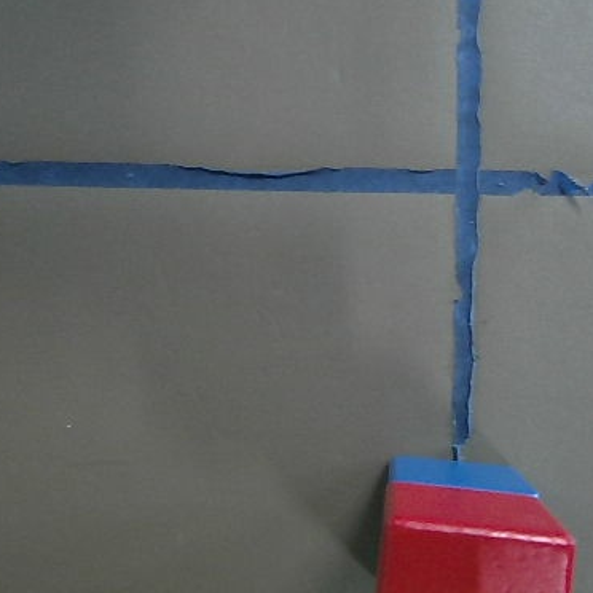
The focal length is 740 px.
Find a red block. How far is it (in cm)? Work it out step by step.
Location: (456, 542)
Edge pixels: (383, 539), (573, 566)
Span in the image = √((573 - 383)² + (566 - 539)²) = 192 px
Real span ≈ 5.0 cm
Depth = focal length · real span / span in the image = 740 · 5.0 / 192 = 19.3 cm
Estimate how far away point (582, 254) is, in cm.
29.8
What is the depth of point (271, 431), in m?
0.293
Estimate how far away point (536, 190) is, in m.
0.298
